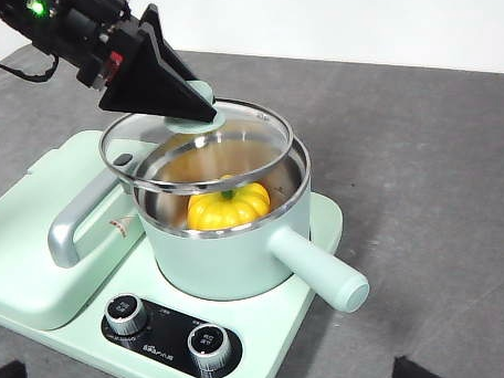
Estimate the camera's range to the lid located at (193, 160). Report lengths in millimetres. 421
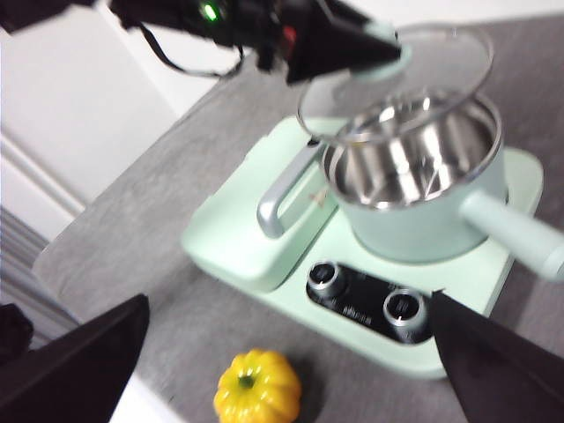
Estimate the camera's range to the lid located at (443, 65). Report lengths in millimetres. 317
